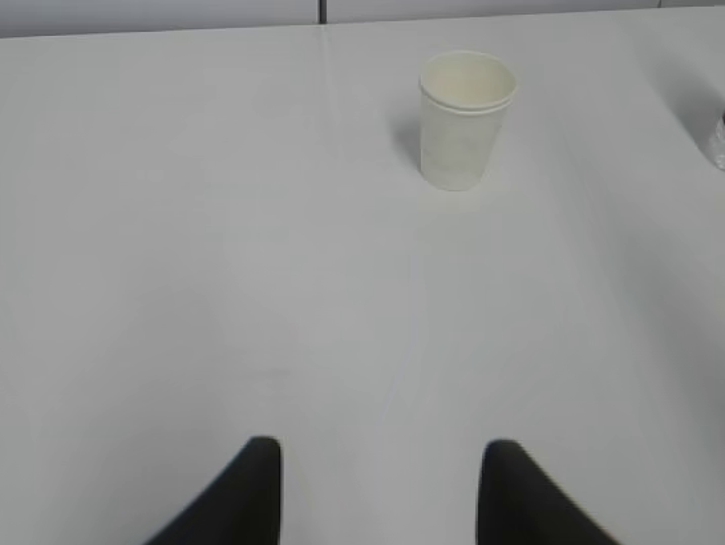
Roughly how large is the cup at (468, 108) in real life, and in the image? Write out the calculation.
Actual span ≈ 10.3 cm
Edge pixels: (468, 51), (468, 188)
Span in the image = 188 - 51 = 137 px
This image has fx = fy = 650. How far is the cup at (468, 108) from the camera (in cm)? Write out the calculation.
Depth = focal length × actual span / span in the image = 650 × 10.3 / 137 = 48.9 cm
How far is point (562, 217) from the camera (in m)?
0.496
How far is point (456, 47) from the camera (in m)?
0.645
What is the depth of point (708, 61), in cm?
63.9
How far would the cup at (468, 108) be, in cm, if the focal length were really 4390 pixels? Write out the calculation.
Depth = focal length × actual span / span in the image = 4390 × 10.3 / 137 = 330.1 cm
